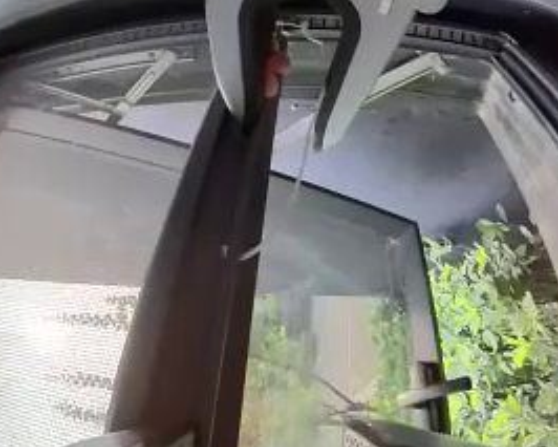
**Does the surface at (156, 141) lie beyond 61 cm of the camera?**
No.

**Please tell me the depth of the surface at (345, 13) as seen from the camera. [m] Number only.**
0.155

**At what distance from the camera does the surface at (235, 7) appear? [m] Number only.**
0.154

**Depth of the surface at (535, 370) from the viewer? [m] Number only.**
0.363

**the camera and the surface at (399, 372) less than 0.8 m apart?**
Yes.

